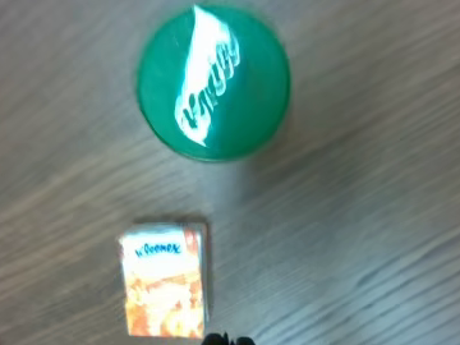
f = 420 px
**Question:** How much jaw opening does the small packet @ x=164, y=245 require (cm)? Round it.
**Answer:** around 5 cm

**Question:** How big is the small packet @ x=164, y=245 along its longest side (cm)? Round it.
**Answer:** around 7 cm

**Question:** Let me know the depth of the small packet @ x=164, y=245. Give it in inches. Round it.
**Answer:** around 10 in

